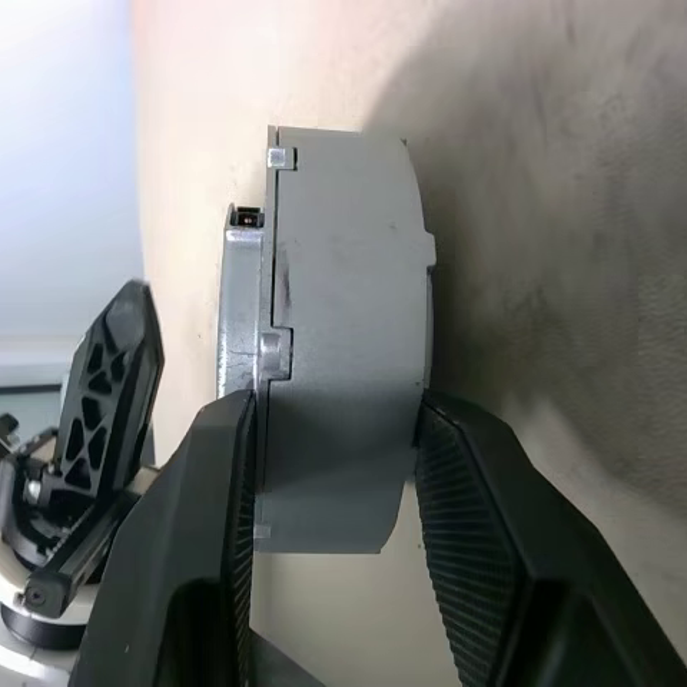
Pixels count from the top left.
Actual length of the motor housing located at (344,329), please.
about 7 centimetres

